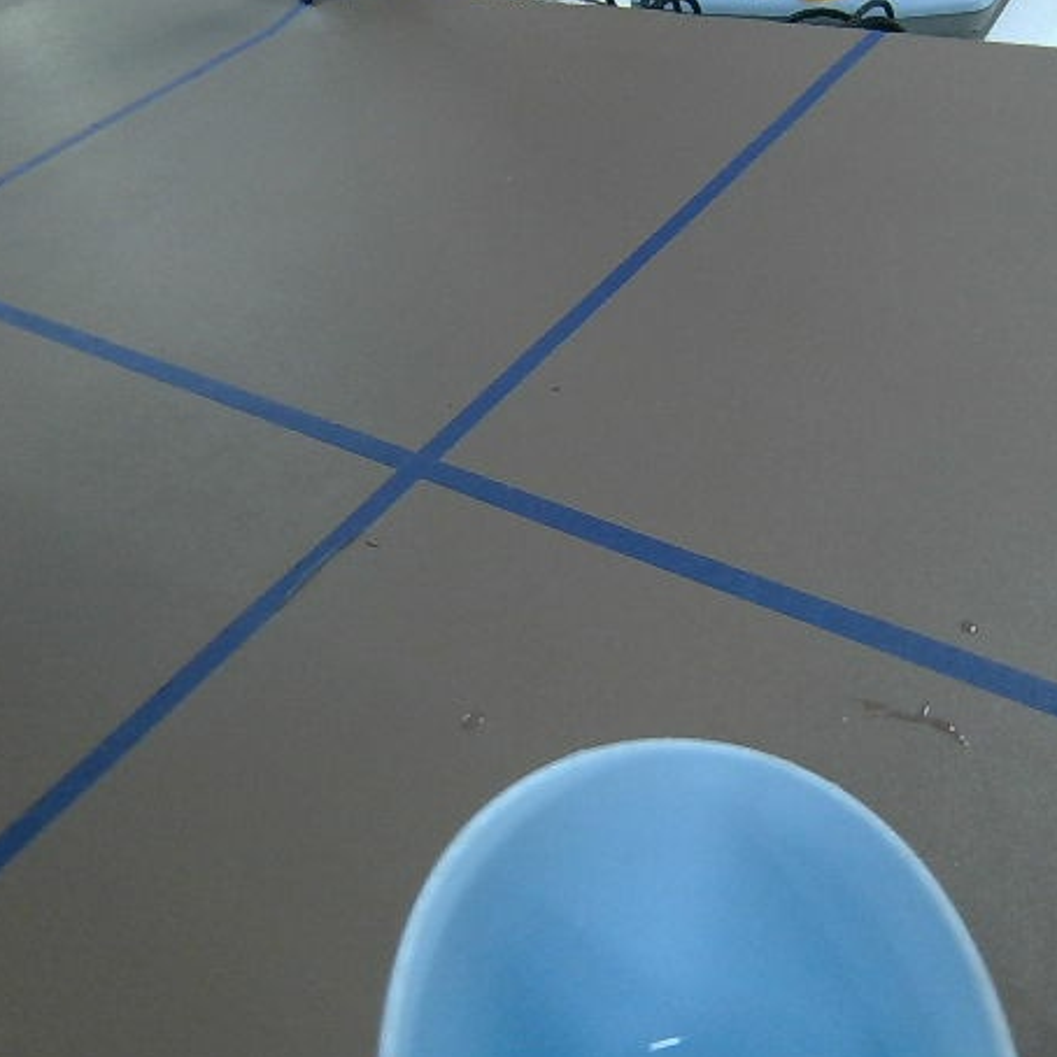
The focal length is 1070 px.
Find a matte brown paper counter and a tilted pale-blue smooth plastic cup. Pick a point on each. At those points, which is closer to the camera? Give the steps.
Matte brown paper counter: at (885, 278), depth ≈ 42.6 cm
Tilted pale-blue smooth plastic cup: at (699, 927), depth ≈ 18.3 cm
Compare the depths: 18.3 < 42.6
Answer: tilted pale-blue smooth plastic cup
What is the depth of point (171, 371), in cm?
44.9
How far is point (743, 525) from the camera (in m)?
0.338
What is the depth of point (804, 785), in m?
0.162
